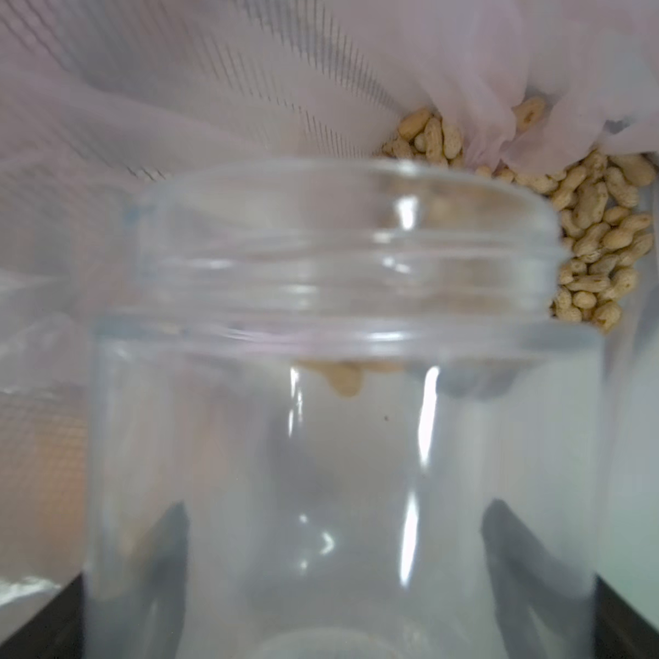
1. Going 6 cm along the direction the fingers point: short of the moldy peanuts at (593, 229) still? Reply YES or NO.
YES
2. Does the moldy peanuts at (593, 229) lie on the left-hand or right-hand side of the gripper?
right
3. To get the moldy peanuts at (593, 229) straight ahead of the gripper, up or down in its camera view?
up
